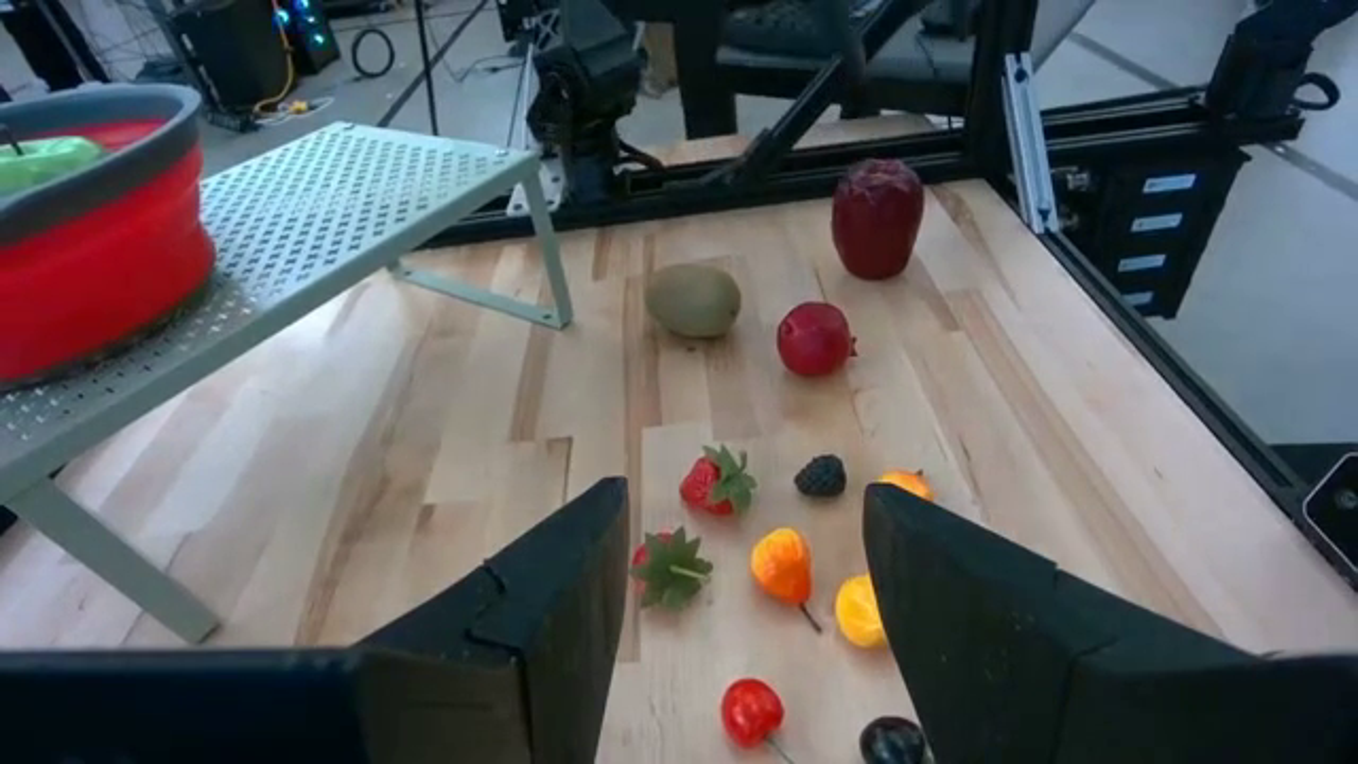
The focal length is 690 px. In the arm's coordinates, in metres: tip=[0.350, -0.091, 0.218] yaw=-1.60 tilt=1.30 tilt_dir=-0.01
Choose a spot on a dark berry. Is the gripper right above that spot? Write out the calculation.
Dark berry: at (822, 478)
Where the gripper would land: below the image
Error right in the image ≈ 0.048 m
Error up in the image ≈ 0.191 m
Image right, in the arm's axes = (cos(yaw), sin(yaw)) = (cos(-1.60), sin(-1.60)) = (-0.029, -1.000)
Image up, in the arm's axes = (-sin(yaw), cos(yaw)) = (1.000, -0.029)
Move = error right · image right + error up · image up = 0.048 · (-0.029, -1.000) + 0.191 · (1.000, -0.029) = (0.190, -0.054) m
Target = tip + move = (0.350, -0.091) + (0.190, -0.054) = (0.540, -0.145) m
Distance to move = √(0.190² + (-0.054)²) = 0.198 m
Lined up (within 0.02 m)? 0.198 ≥ 0.02, so no
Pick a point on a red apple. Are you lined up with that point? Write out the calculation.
Red apple: at (879, 194)
Where the gripper would land: below the image
Error right in the image ≈ 0.117 m
Error up in the image ≈ 0.393 m
Image right, in the arm's axes = (cos(yaw), sin(yaw)) = (cos(-1.60), sin(-1.60)) = (-0.029, -1.000)
Image up, in the arm's axes = (-sin(yaw), cos(yaw)) = (1.000, -0.029)
Move = error right · image right + error up · image up = 0.117 · (-0.029, -1.000) + 0.393 · (1.000, -0.029) = (0.390, -0.128) m
Target = tip + move = (0.350, -0.091) + (0.390, -0.128) = (0.740, -0.219) m
Distance to move = √(0.390² + (-0.128)²) = 0.410 m
Lined up (within 0.02 m)? 0.410 ≥ 0.02, so no
